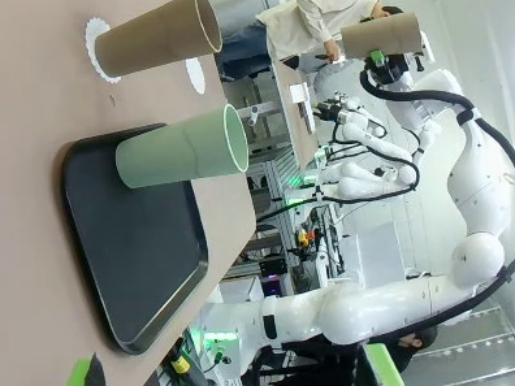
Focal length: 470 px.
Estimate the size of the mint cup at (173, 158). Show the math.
Physical size ≈ 17.0 cm
Opposite edges: (121, 177), (244, 134)
Size in pixels = sqrt((244 - 121)^2 + (177 - 134)^2) = 130 px
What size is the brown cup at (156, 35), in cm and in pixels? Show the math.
Physical size ≈ 16.9 cm
Opposite edges: (96, 53), (216, 18)
Size in pixels = sqrt((216 - 96)^2 + (53 - 18)^2) = 125 px
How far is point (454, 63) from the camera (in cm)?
467.6
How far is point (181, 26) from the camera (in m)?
0.556
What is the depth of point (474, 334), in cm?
417.0
